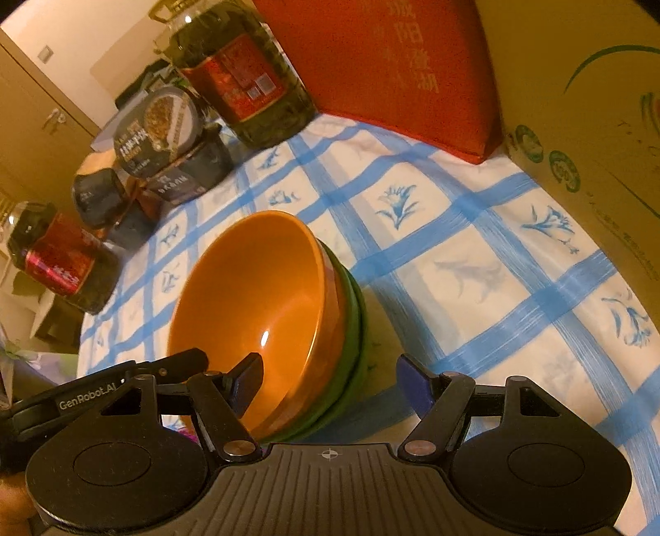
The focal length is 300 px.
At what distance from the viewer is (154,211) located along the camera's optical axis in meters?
0.562

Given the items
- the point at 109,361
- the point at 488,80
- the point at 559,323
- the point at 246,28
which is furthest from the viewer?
the point at 109,361

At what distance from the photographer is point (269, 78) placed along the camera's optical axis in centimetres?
39.5

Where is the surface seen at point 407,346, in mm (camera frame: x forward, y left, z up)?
(237, -63, -48)

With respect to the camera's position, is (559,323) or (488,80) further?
(488,80)

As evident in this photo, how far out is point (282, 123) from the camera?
45.8 centimetres

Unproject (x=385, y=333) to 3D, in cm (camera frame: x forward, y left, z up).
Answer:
(25.1, -4.8, -3.9)

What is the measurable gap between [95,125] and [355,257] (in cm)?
184.6

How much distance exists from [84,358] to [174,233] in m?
0.336

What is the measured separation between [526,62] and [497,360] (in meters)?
0.230

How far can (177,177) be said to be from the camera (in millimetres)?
465

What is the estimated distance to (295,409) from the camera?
12.9 centimetres

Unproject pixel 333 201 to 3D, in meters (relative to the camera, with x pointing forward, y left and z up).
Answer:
(0.351, -0.006, 0.098)

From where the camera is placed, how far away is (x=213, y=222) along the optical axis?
0.447m

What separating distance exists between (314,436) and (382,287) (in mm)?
142

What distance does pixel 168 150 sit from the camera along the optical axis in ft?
1.425

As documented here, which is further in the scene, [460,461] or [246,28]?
[246,28]

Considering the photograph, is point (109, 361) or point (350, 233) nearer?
point (350, 233)

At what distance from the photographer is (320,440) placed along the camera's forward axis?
0.230 meters

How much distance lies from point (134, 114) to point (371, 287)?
488 millimetres

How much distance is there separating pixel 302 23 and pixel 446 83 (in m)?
0.203

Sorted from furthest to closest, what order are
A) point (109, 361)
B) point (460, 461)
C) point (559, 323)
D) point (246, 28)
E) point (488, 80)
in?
point (109, 361), point (246, 28), point (488, 80), point (559, 323), point (460, 461)

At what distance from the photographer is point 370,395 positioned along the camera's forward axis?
9.12 inches
